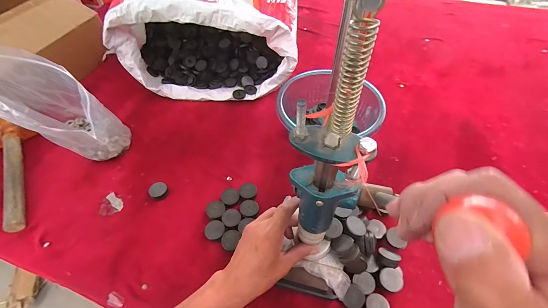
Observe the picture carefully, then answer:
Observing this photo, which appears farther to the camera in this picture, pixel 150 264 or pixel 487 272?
pixel 150 264

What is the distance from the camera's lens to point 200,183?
20.82 inches

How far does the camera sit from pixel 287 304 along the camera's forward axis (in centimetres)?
39.5

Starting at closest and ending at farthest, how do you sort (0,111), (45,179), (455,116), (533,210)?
(533,210) → (0,111) → (45,179) → (455,116)

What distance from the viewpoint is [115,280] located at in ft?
1.368

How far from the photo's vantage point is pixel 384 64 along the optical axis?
29.34 inches

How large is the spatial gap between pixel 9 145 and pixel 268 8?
0.679 meters

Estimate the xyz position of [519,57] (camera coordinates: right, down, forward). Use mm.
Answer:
(698, -275, 758)

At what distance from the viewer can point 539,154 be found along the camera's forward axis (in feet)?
1.711

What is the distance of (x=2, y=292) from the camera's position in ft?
3.580

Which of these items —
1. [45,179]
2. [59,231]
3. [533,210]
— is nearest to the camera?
[533,210]

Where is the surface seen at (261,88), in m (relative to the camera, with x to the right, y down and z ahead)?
(-0.030, -0.163, 0.664)

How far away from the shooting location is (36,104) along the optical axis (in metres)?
0.543

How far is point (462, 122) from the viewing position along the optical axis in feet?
1.956

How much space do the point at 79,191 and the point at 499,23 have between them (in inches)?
51.04

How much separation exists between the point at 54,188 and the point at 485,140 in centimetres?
86.9

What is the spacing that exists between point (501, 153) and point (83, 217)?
80.9cm

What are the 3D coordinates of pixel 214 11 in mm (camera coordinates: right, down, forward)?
(-129, -309, 578)

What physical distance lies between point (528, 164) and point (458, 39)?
1.689ft

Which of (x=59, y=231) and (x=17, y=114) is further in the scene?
(x=59, y=231)

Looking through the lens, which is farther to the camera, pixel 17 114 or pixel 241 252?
pixel 17 114

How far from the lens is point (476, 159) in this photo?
535 millimetres

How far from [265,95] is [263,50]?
0.139m
